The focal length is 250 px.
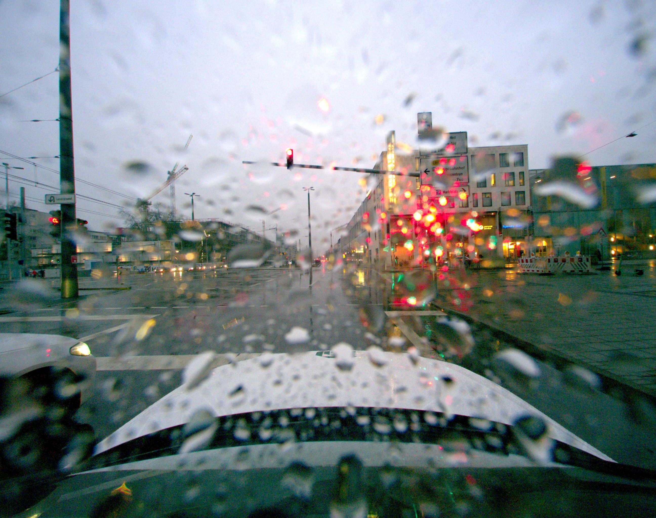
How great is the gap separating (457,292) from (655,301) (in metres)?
4.89

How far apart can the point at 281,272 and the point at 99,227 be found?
2886 centimetres

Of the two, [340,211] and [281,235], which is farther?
[340,211]

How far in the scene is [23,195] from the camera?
10.1m

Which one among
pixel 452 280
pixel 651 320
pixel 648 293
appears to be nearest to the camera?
pixel 651 320

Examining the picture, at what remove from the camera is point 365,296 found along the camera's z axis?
56.0 meters

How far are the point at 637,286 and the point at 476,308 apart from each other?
700 cm

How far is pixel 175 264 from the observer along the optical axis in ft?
218

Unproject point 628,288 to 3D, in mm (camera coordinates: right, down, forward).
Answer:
(10053, 1035, 8350)

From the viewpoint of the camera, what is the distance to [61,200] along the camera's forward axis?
10017 millimetres

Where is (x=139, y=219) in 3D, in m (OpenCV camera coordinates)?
(-62.29, -12.05, 79.31)

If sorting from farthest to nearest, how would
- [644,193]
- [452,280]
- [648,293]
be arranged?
[644,193]
[452,280]
[648,293]

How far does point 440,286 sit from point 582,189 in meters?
57.9

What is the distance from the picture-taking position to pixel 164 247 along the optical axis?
6863 cm

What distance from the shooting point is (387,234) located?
4503 cm

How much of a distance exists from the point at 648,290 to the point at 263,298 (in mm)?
13078

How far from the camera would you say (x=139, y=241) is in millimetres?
66514

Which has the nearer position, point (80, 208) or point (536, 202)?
point (80, 208)

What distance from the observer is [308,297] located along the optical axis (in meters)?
9.52

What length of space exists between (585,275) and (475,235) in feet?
106

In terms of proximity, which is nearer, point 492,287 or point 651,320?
point 651,320

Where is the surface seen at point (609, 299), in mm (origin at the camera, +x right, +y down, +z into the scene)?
(7800, 1160, 6915)

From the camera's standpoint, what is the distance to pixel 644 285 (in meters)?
8.69
